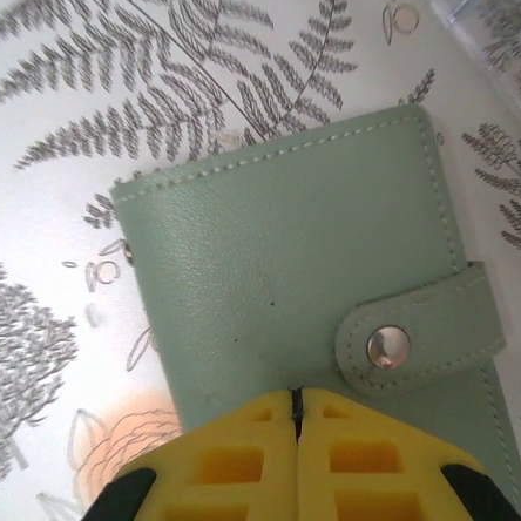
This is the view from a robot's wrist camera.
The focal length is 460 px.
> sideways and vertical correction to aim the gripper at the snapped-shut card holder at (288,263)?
left by 0.1 inches, up by 0.9 inches
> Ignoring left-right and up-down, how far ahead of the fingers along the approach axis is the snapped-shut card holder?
around 0.9 inches
